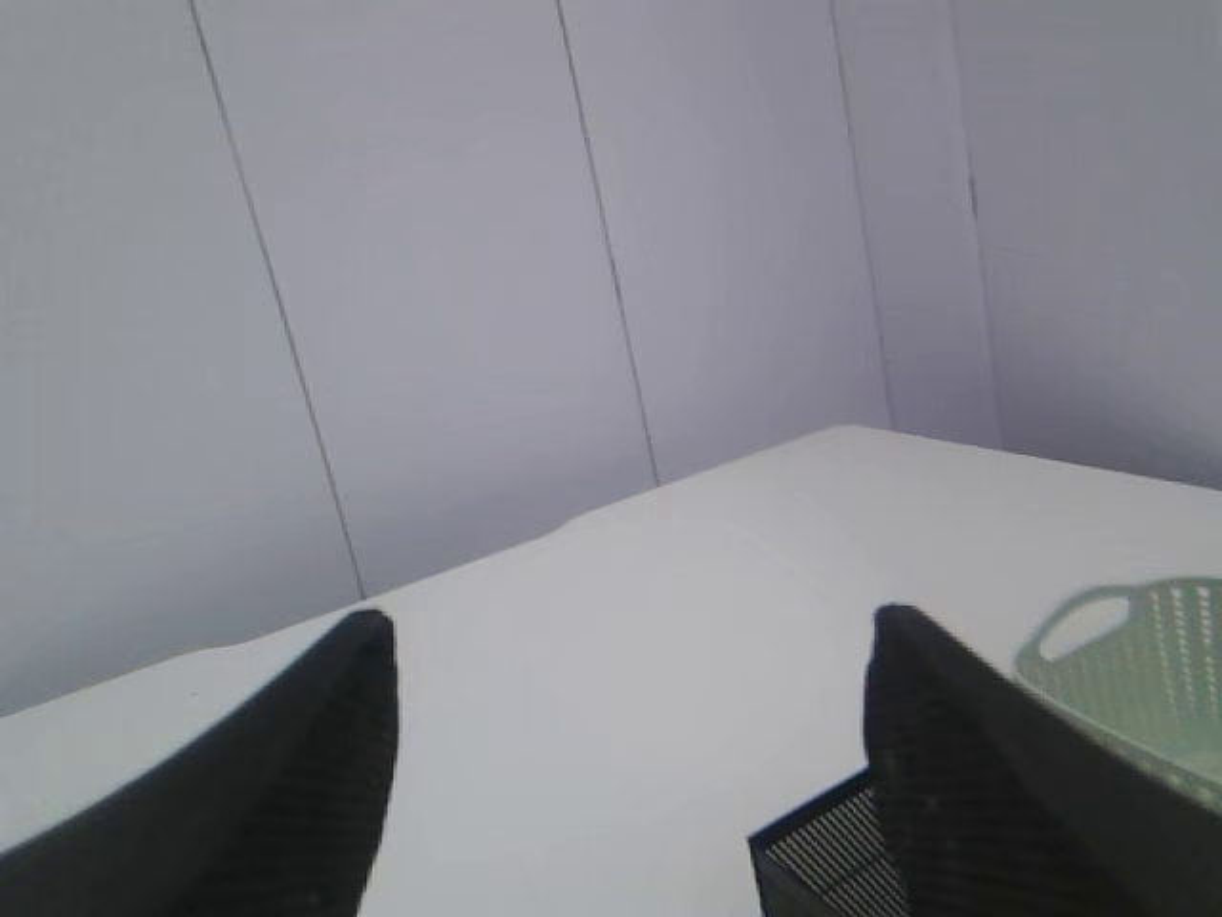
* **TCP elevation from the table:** 28 cm
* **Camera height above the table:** 34 cm
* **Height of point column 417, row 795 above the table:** 0 cm
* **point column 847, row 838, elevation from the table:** 9 cm
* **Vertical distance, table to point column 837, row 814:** 10 cm
